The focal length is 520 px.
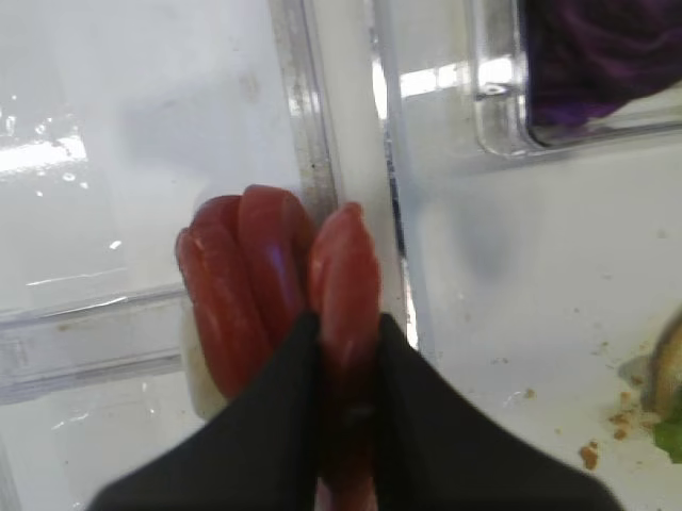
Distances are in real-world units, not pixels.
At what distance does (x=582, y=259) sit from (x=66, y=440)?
0.782 feet

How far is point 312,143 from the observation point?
21.4 cm

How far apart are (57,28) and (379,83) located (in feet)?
0.433

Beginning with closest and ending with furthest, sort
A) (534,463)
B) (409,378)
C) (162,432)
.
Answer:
(534,463) → (409,378) → (162,432)

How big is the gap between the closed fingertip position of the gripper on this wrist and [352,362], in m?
0.019

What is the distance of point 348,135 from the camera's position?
213 millimetres

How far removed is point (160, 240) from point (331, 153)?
0.082 meters

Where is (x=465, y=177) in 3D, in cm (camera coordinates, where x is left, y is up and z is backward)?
(-5.0, 2.2, -21.3)

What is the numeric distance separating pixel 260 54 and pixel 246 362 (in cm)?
12.3

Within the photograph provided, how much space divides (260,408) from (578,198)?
0.579ft

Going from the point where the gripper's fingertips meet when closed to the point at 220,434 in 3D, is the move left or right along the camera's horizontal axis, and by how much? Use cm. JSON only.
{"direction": "left", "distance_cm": 1.7}

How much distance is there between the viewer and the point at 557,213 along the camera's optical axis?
0.213 m

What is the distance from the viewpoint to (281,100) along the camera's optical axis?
21.3 centimetres

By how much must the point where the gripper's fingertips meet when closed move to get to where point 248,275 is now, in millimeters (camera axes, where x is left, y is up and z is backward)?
(31, 14, -47)

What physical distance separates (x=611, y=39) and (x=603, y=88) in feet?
0.064

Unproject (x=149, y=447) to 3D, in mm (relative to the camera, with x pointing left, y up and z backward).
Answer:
(87, -98, -236)

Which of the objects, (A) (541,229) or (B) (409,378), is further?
(A) (541,229)

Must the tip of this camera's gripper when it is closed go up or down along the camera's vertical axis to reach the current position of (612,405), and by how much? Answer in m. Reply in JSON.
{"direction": "down", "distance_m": 0.046}

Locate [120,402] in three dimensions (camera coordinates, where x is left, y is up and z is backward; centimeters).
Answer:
(9.8, -7.7, -23.4)

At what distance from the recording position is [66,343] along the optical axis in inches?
9.07

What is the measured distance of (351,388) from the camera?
0.337 ft

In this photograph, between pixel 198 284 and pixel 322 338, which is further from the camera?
pixel 198 284

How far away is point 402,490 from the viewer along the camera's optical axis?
0.065 metres

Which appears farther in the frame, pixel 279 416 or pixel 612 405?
pixel 612 405

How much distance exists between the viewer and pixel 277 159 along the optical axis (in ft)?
0.710

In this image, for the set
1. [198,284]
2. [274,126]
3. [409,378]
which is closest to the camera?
[409,378]

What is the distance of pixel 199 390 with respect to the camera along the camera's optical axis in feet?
0.558
